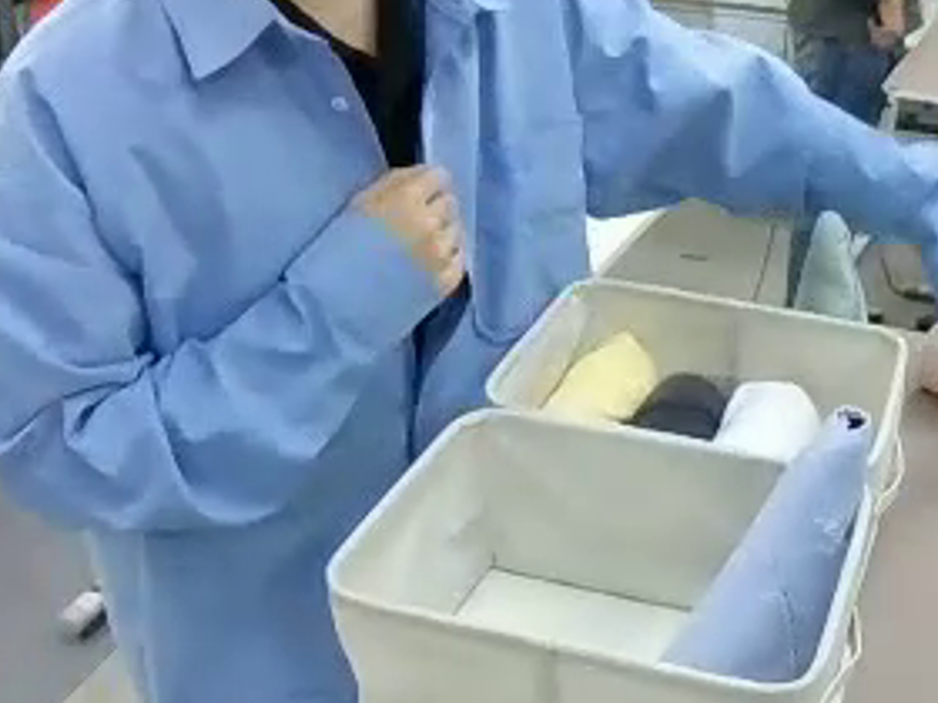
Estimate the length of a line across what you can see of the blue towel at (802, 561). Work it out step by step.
Actual size ≈ 5.9 cm
Edge pixels: (751, 528), (835, 582)
Size in pixels = sqrt((835 - 751)^2 + (582 - 528)^2) = 100 px
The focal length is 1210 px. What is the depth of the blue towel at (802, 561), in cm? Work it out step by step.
Depth = focal length * actual size / size in pixels = 1210 * 5.9 / 100 = 71.4 cm
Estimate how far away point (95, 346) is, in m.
0.648
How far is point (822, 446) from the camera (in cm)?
70.3
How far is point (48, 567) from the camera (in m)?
2.327
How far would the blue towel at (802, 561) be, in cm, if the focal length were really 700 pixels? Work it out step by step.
Depth = focal length * actual size / size in pixels = 700 * 5.9 / 100 = 41.3 cm
